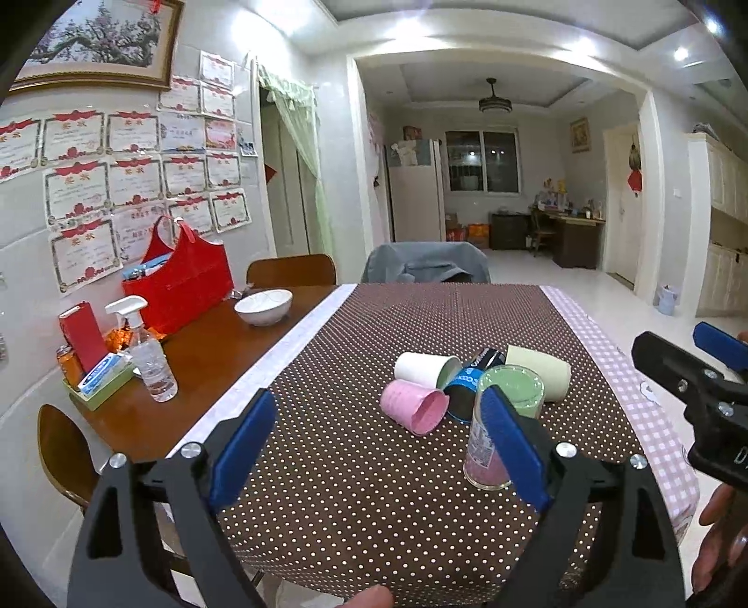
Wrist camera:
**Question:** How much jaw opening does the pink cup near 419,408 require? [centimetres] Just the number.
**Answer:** 5.4

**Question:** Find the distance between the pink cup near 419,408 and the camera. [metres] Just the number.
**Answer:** 0.331

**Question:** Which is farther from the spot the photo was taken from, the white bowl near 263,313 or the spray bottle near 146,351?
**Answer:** white bowl

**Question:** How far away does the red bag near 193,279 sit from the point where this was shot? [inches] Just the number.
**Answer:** 31.4

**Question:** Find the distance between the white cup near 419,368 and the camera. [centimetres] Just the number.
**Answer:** 39.1

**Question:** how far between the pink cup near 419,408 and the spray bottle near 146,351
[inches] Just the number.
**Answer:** 18.9

